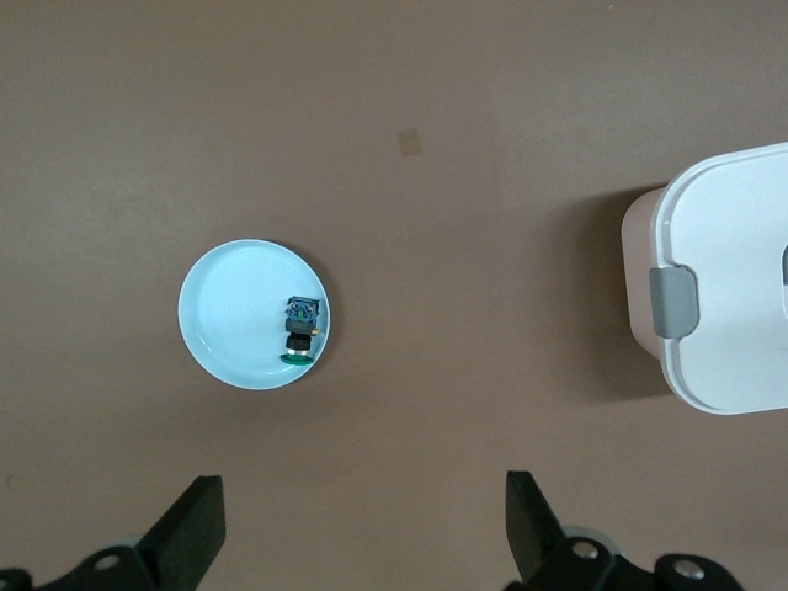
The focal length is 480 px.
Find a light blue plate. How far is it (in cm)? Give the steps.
Position in the image: (237, 289)
Endpoints: (254, 240), (254, 388)
Span in pixels = 388 - 240 = 148 px
Real span ≈ 18.3 cm
Depth = focal length * real span / span in pixels = 480 * 18.3 / 148 = 59.4 cm
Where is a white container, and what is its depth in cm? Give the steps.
Position in the image: (704, 239)
Endpoints: (704, 161), (704, 410)
Span in pixels = 410 - 161 = 249 px
Real span ≈ 22.8 cm
Depth = focal length * real span / span in pixels = 480 * 22.8 / 249 = 44.0 cm
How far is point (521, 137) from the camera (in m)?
0.548
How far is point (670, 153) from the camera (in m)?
0.546
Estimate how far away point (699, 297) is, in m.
0.423
